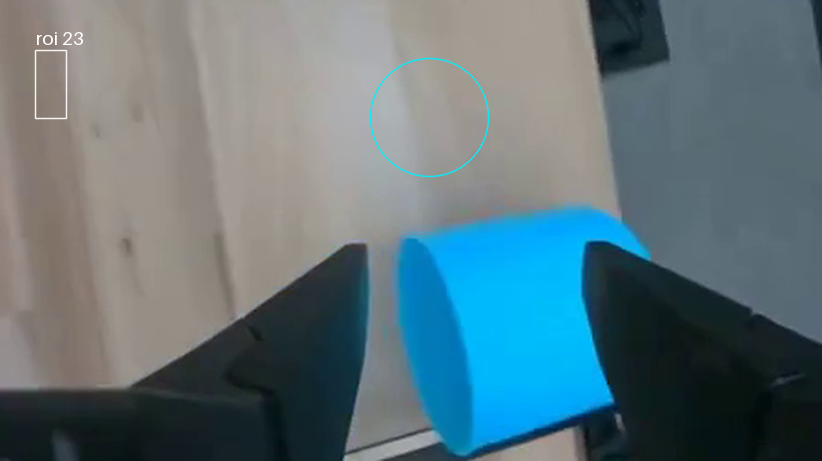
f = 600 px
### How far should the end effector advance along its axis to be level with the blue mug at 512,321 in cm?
7.7 centimetres in the pointing direction.

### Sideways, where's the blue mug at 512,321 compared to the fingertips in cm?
My estimate is 2.2 centimetres right.

